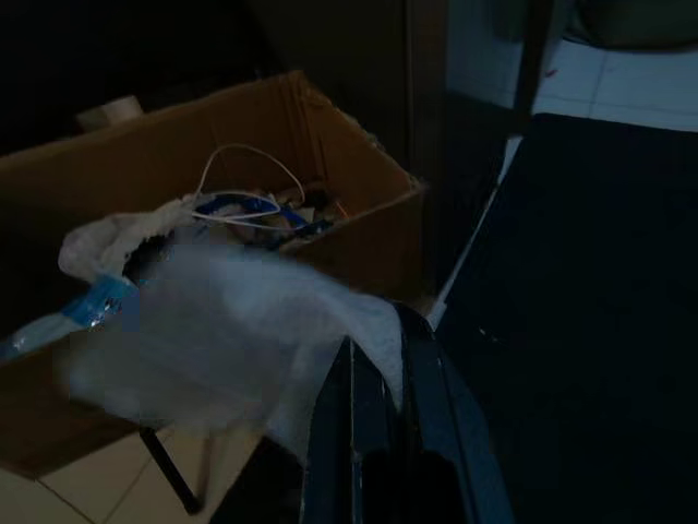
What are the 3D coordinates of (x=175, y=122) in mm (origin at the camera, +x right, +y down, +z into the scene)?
(-232, -177, 589)

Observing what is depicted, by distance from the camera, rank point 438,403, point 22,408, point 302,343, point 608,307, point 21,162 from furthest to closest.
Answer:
point 608,307
point 21,162
point 22,408
point 302,343
point 438,403

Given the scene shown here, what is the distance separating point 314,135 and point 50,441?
0.484m

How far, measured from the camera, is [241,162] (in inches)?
25.86

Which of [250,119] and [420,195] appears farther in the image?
[250,119]

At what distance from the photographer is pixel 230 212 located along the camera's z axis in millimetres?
538

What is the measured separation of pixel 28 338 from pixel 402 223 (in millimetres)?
406

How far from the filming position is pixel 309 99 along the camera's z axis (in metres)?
0.603

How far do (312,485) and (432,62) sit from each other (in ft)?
2.092

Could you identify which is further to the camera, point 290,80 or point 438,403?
point 290,80

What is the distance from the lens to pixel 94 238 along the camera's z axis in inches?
21.63

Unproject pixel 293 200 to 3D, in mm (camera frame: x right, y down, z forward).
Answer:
(-84, -84, 670)

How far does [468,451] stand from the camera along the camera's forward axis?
2.62 inches

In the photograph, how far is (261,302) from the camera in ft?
0.335

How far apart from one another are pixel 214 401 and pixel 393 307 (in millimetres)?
61

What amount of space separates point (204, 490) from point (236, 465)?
0.065 metres

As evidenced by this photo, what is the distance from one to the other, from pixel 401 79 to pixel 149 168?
0.381 meters

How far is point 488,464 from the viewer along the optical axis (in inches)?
2.60

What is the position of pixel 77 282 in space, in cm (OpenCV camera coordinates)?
(-38.3, 3.7, 62.2)

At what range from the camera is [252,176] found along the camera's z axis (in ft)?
2.222

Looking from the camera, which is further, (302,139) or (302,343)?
(302,139)

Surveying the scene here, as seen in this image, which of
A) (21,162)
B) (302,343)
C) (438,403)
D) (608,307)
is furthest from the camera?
(608,307)

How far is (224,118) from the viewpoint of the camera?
2.005 ft
